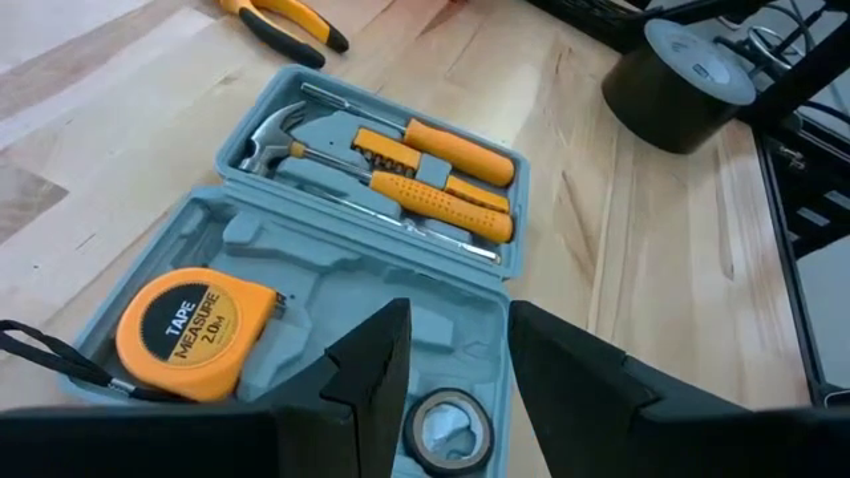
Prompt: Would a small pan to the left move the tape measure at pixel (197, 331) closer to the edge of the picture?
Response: no

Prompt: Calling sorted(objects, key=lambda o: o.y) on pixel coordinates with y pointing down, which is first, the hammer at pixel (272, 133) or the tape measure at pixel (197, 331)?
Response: the hammer

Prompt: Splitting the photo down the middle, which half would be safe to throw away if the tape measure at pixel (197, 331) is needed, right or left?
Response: right

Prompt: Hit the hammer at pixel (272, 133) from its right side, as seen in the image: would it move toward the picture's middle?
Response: no

